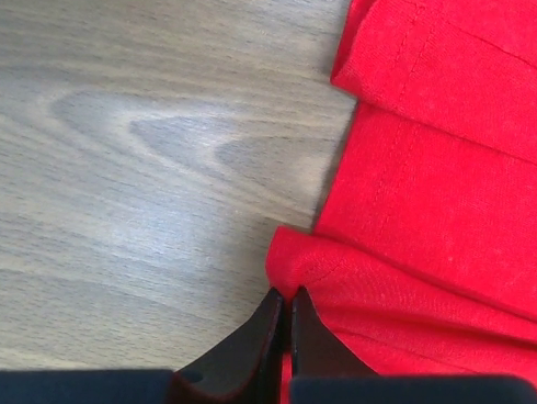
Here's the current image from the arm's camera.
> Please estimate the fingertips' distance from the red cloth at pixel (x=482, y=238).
7.1 cm.
